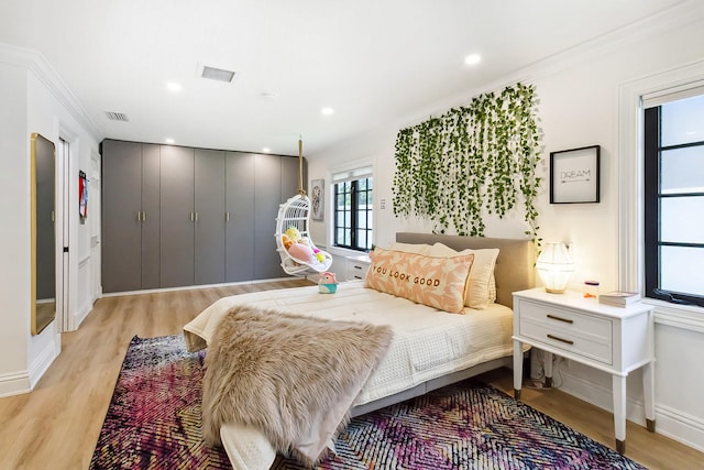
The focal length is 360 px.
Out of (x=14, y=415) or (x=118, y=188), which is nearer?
(x=14, y=415)

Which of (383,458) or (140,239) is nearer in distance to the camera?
(383,458)

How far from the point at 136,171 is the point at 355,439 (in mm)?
5268

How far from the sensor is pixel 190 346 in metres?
2.90

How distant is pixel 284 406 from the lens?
1.63m

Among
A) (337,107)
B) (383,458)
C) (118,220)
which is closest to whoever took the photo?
(383,458)

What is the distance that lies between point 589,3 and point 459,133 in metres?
1.43

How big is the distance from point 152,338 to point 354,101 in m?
3.07

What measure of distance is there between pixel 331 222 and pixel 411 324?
3.84 meters

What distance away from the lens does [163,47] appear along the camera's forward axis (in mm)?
2404

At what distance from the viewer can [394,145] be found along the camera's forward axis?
13.7 feet

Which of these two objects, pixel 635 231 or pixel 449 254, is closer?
pixel 635 231

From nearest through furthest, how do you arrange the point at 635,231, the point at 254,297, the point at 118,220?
the point at 635,231 < the point at 254,297 < the point at 118,220

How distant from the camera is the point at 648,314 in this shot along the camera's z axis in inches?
80.6

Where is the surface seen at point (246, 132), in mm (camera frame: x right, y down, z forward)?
(-1407, -1370, 4848)

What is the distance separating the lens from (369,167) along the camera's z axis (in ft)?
15.8

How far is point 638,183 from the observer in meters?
2.14

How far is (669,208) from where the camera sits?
6.79ft

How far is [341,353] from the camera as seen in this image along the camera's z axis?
1865 millimetres

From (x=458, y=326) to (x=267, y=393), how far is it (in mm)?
1277

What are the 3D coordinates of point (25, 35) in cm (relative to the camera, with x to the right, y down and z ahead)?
(-203, -124, 226)

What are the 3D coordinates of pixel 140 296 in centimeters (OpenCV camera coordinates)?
(-318, 92, 543)

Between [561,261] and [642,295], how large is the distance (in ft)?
1.51
